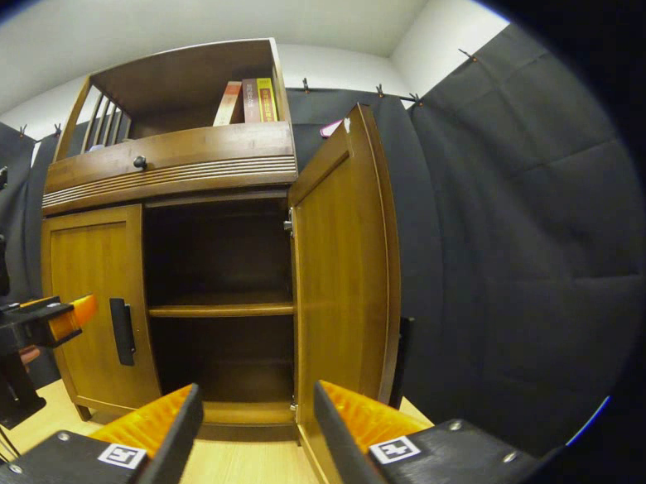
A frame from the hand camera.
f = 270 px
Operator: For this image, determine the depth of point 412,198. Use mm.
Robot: 1037 mm.
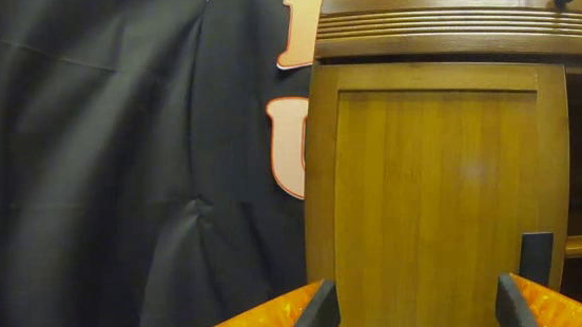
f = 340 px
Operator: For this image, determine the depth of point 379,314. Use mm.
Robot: 347 mm.
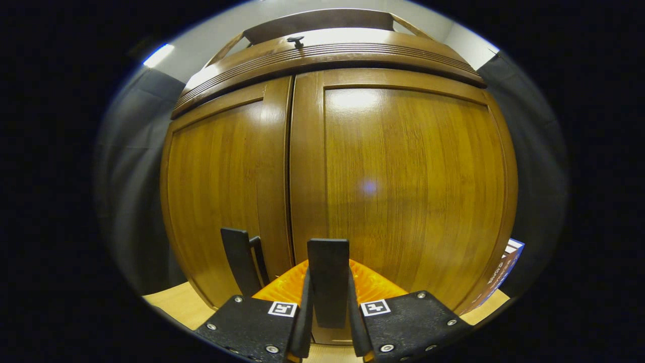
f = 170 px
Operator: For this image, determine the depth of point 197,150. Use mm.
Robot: 176 mm.
